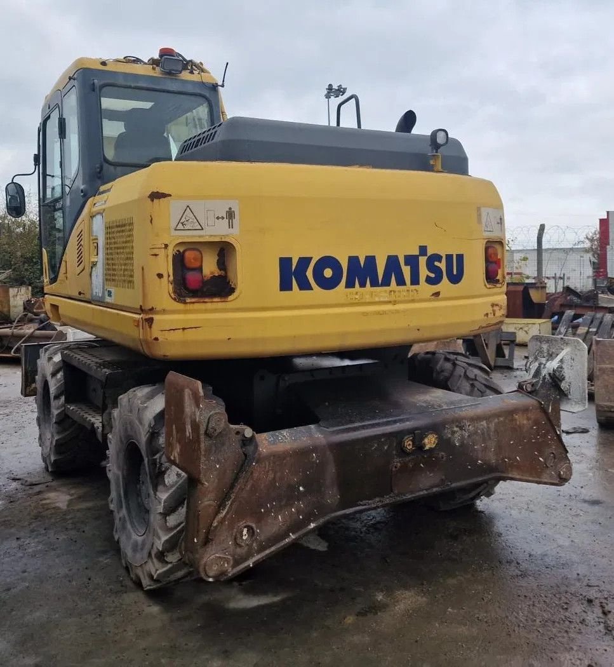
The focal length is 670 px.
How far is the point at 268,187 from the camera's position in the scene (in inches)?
122

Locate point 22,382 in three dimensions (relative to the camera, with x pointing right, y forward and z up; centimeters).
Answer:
(-270, 639, -46)

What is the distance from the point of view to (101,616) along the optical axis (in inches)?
127

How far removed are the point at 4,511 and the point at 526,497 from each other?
3.63m

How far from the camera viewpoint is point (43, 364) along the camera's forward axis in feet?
17.7

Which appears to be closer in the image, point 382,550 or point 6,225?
point 382,550

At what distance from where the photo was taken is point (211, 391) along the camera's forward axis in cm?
310

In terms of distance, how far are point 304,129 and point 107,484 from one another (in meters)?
3.19

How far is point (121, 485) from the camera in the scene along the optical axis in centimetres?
367

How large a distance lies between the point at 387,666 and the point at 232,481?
99cm

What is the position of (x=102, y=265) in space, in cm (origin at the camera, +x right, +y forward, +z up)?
(-115, 380, 38)

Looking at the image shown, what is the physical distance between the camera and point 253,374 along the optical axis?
12.3 feet

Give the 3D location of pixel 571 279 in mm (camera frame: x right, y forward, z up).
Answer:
(9970, 25438, 2049)

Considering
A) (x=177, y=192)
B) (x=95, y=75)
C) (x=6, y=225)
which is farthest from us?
(x=6, y=225)

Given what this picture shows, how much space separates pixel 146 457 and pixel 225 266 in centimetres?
100

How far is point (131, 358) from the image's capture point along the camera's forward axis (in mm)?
4312

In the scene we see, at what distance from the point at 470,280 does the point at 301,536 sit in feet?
5.35

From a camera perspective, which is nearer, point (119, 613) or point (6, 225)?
point (119, 613)

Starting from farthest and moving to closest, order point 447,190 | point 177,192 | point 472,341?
point 472,341 > point 447,190 > point 177,192

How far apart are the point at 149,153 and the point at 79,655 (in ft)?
10.1

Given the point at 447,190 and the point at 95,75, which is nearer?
the point at 447,190

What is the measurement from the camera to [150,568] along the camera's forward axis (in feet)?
10.6

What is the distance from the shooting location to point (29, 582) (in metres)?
3.58
